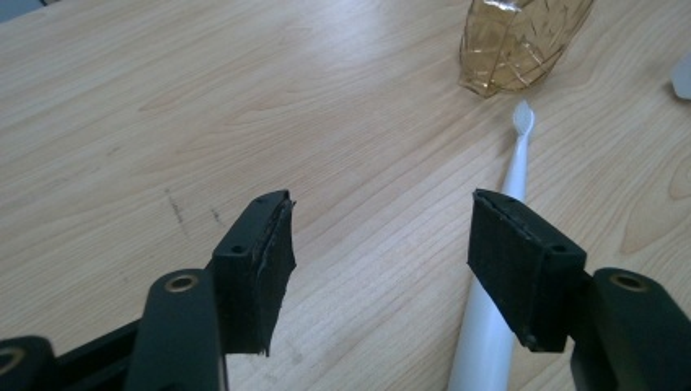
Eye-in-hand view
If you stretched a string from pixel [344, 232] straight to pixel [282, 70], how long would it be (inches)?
5.9
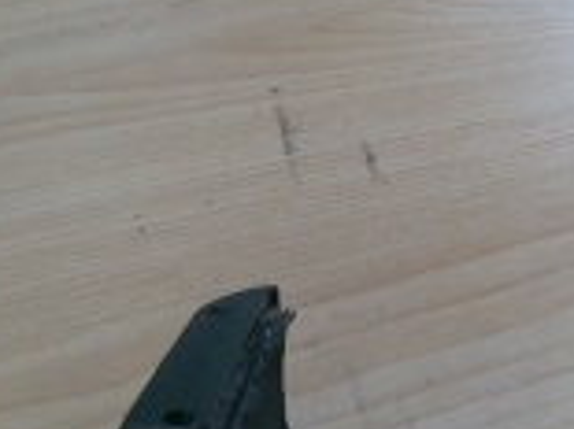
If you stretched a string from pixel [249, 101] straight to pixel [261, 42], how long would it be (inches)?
1.1
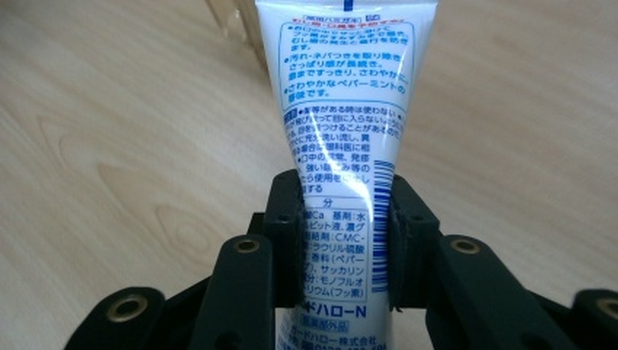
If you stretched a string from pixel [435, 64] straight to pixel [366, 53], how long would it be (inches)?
5.8
